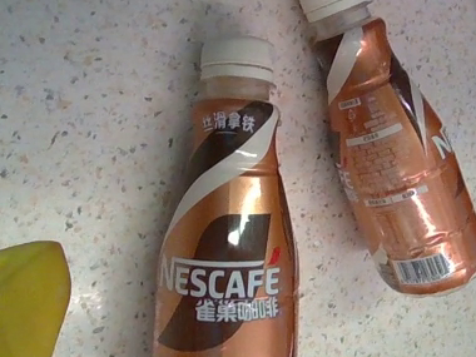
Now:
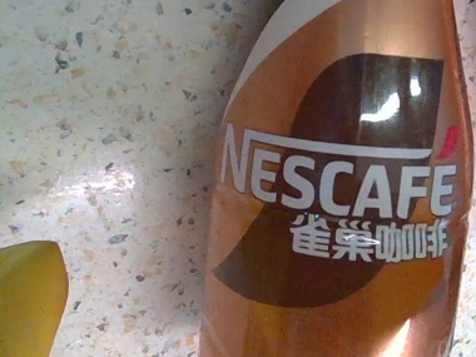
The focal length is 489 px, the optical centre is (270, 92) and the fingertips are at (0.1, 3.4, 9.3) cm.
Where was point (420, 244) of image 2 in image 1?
[262, 310]
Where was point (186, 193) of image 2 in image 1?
[140, 297]
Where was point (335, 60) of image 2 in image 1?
[215, 218]
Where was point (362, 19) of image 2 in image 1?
[228, 196]
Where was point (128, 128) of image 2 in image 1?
[105, 259]
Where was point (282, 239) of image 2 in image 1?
[191, 314]
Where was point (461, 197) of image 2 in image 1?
[285, 284]
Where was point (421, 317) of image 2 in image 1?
[267, 351]
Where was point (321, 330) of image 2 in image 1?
out of view
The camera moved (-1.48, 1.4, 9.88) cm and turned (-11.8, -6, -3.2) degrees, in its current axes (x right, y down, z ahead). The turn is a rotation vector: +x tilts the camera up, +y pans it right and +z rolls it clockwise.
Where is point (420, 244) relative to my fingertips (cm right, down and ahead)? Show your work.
Same point in image 1: (262, 310)
Lens distortion: small
Without the rotation = (262, 310) rotated by (11.8, 6, 3.2) degrees = (304, 199)
Parallax in x = 304 - 420 = -116 px
Pixels from centre = 304 - 270 = 34 px
Depth = (focal length · move right - pixels from centre · move ahead) / parallax = (489 · (-1.48) - 34 · 9.88) / (-116) = (-723.72 - 335.92) / (-116) = -1059.64 / (-116) = 9.1 cm
Right of the camera = (x - centre x) · depth / focal length = (420 - 270) · 9.1 / 489 = 2.8 cm
Down from the camera = (y - centre y) · depth / focal length = (244 - 92) · 9.1 / 489 = 2.8 cm
From the fingertips = (right, down, depth) - fingertips = (2.8, 2.8, 9.1) - (0.1, 3.4, 9.3) = (2.7, -0.6, -0.2) cm
Would closing now pinch that exact spot? maybe
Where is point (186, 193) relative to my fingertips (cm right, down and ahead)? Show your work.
Same point in image 1: (140, 297)
Lens distortion: small, but the parallax is too slight for a reliable depth
Depth ≈ 12.9 cm
Right of the camera = (x - centre x) · depth / focal length = (186 - 270) · 12.9 / 489 = -2.2 cm
Down from the camera = (y - centre y) · depth / focal length = (193 - 92) · 12.9 / 489 = 2.7 cm
From the fingertips = (right, down, depth) - fingertips = (-2.2, 2.7, 12.9) - (0.1, 3.4, 9.3) = (-2.3, -0.7, 3.6) cm
Would closing now pinch that exact spot? no
